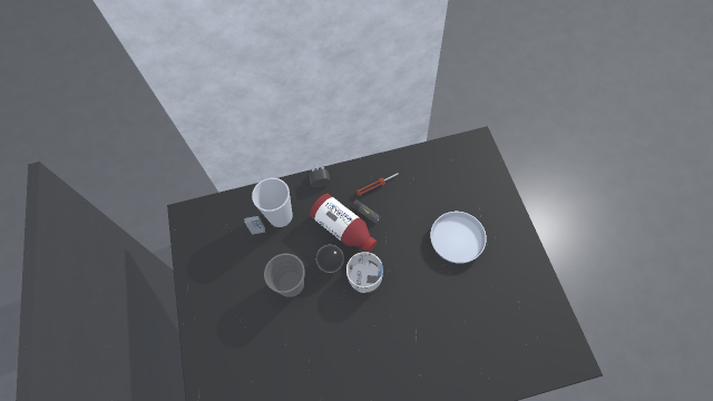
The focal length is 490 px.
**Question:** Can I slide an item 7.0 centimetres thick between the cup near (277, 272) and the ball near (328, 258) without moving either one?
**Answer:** No

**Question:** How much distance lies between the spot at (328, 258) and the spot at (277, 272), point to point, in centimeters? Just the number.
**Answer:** 10.9

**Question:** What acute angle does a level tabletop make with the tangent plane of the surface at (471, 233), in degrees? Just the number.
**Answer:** 0

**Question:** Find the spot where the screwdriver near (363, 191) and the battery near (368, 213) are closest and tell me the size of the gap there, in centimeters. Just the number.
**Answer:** 1.3

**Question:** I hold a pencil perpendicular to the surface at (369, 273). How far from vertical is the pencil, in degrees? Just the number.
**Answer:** 0

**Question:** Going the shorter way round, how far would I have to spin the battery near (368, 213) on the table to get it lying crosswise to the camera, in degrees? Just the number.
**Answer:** 39

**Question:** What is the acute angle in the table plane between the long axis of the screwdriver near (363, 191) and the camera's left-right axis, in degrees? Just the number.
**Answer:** 28

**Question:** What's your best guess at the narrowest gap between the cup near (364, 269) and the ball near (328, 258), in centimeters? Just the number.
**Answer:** 1.3

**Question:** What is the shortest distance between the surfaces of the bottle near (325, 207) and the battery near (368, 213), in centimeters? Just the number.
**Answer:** 2.2

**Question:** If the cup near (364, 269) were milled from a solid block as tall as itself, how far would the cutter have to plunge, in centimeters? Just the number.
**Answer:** 4.8

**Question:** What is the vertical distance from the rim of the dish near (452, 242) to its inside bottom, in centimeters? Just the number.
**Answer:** 1.5

